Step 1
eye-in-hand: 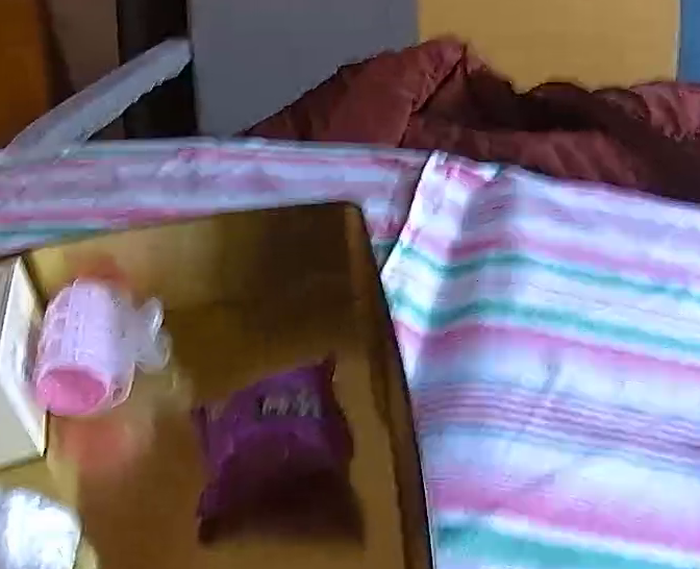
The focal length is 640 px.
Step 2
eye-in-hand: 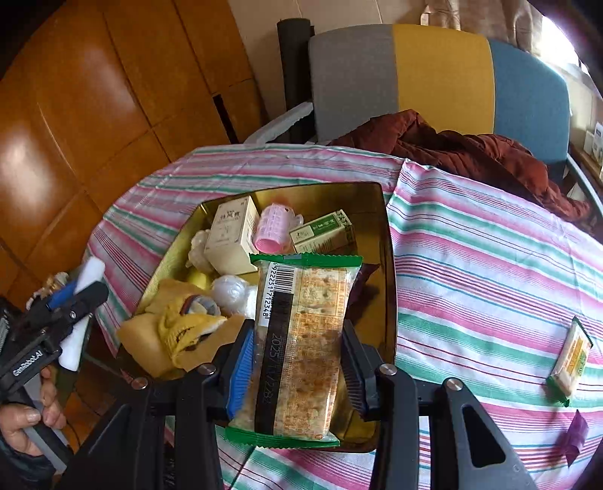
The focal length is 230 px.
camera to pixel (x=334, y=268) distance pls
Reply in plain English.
It's roughly 12 cm from the lens.

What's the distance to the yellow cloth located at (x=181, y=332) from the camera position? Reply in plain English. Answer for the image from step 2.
Roughly 18 cm.

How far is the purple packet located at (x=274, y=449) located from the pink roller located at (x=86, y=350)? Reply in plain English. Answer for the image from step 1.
That's roughly 11 cm.

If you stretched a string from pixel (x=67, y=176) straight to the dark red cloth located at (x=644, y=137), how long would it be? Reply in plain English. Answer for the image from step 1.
They're about 49 cm apart.

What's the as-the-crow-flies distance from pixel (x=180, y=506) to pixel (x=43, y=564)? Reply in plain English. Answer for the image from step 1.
That's roughly 6 cm.

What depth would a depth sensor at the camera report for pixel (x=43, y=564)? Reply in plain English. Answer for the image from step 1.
18 cm from the camera.

